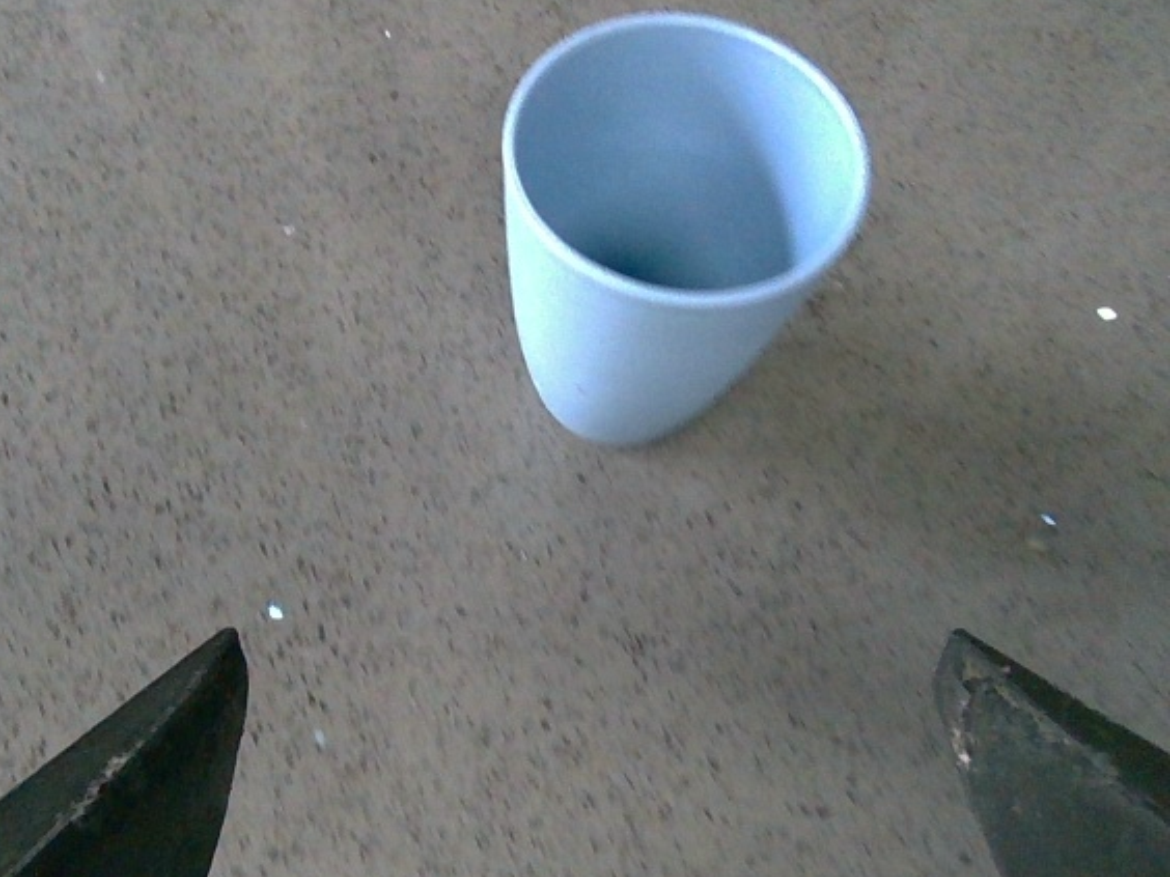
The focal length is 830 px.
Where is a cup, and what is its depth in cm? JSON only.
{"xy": [687, 162], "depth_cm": 21.8}
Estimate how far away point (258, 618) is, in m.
0.24
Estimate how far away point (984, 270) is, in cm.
29.4
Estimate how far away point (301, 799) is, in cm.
22.2
